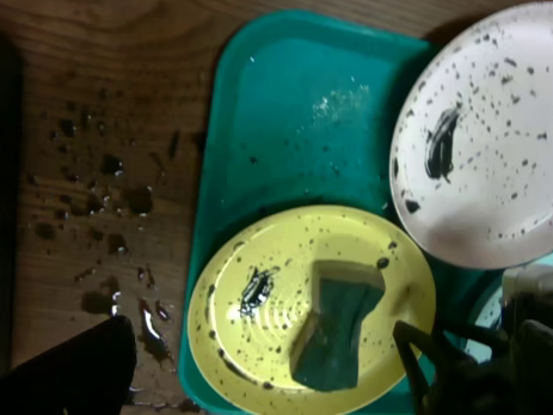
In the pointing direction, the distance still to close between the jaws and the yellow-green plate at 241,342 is 15 centimeters.
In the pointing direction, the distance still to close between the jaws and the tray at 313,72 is 19 centimeters.
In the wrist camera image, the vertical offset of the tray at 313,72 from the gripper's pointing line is 4 centimeters up.
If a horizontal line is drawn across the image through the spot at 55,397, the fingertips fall above it.
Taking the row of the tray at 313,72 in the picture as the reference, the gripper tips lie below it.
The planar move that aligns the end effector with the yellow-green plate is 6 centimeters to the left and 16 centimeters down.
